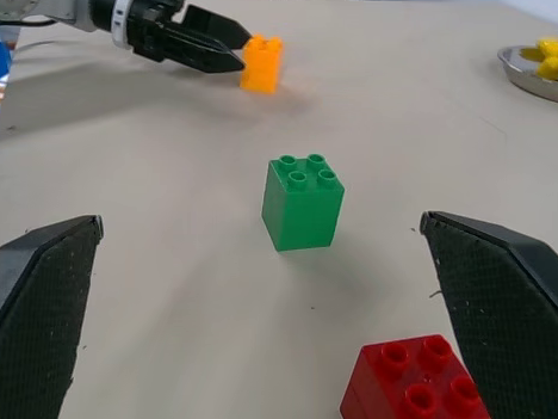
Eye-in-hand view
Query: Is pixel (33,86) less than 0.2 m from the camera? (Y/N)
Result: N.
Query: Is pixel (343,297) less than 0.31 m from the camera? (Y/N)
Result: Y.
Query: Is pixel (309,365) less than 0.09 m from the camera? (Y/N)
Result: N.
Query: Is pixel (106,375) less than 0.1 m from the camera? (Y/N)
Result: N.
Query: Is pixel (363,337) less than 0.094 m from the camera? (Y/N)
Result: N.
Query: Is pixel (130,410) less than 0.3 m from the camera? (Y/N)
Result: Y.
